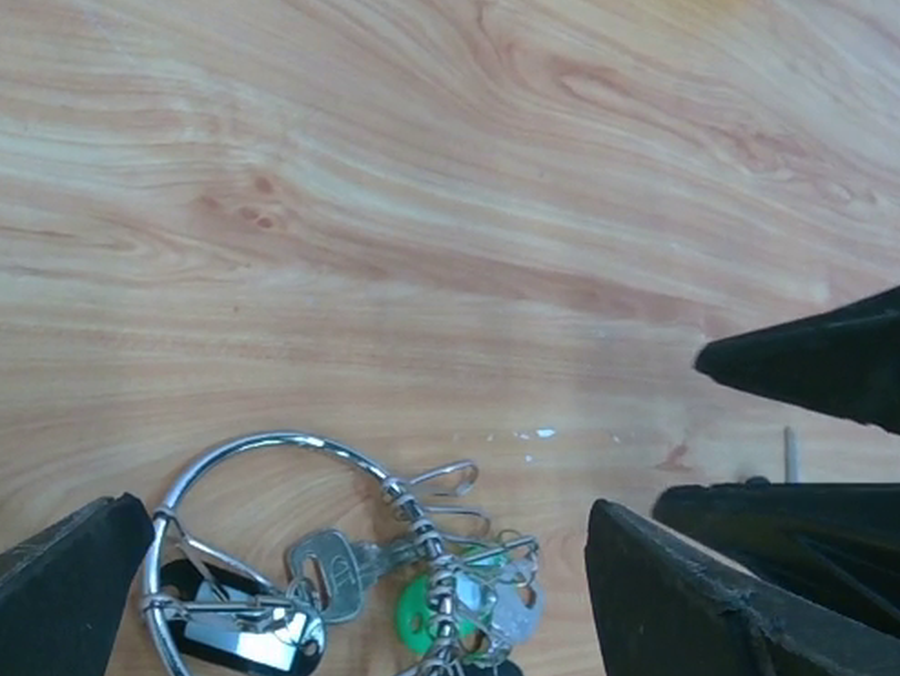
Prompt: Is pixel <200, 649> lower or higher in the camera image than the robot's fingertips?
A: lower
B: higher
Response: A

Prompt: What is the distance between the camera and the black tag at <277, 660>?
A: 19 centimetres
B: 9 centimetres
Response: A

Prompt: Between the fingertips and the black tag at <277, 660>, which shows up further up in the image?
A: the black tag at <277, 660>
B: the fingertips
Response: B

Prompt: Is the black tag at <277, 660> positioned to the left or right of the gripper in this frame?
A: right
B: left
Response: B

